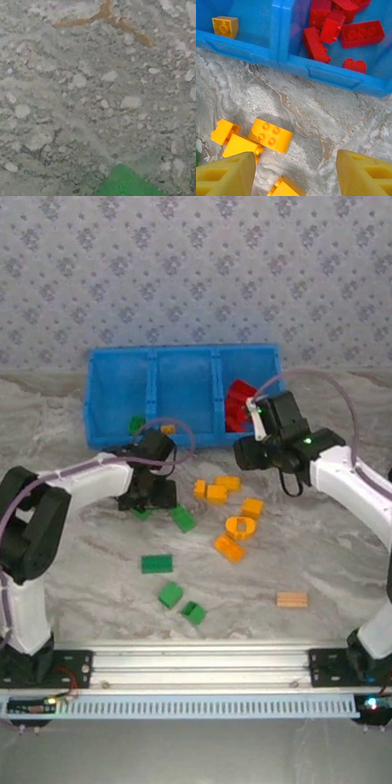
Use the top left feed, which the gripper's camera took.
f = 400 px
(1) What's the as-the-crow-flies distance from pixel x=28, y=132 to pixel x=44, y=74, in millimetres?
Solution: approx. 14 mm
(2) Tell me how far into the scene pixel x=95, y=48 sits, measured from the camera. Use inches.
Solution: approx. 3.5 in
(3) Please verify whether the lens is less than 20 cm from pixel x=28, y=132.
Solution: yes
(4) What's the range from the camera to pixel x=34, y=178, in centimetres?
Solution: approx. 9.3 cm
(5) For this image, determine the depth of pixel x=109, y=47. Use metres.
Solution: approx. 0.088 m
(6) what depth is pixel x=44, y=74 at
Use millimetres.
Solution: approx. 89 mm
